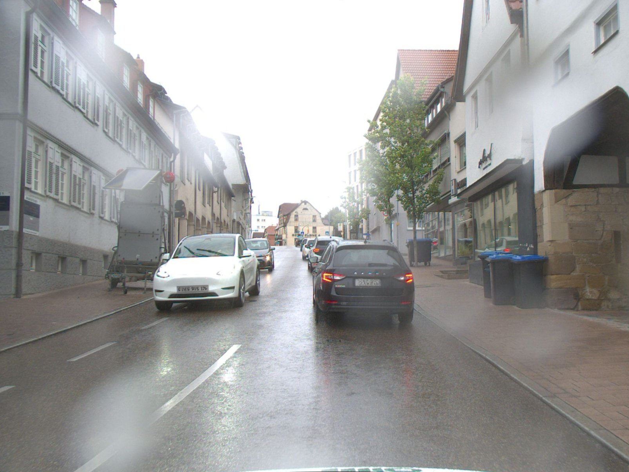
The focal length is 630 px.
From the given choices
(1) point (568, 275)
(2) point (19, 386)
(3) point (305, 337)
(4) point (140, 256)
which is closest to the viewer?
(3) point (305, 337)

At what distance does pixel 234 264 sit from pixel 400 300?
5.19m

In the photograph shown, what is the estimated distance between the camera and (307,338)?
10.2 metres

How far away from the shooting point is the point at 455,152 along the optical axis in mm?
30307

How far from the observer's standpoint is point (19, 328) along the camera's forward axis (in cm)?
1123

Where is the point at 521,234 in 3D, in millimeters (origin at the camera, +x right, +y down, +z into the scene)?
(4879, -36, 14824)

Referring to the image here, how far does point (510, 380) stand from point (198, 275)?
848 cm

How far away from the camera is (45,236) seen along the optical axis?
17.5 m

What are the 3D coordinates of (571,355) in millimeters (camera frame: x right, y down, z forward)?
(3225, 1426, 7847)

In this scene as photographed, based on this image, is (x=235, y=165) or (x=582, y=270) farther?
(x=235, y=165)

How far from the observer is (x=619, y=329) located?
960 centimetres

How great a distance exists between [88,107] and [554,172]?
50.1 feet

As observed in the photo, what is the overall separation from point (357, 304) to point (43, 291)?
10614 mm

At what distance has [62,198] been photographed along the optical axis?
1927 cm

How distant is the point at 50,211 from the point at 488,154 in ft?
40.1

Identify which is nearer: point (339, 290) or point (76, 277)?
point (339, 290)

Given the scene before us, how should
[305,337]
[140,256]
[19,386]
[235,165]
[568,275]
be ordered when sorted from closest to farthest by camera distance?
[305,337] → [568,275] → [19,386] → [140,256] → [235,165]

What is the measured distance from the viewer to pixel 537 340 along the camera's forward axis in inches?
359

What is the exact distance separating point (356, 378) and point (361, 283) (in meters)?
1.45

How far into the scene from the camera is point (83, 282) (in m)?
20.5

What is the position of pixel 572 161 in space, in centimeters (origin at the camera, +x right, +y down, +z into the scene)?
(558, -154, 1354)

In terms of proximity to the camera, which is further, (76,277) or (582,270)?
(76,277)

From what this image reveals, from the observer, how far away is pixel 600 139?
13.4 meters
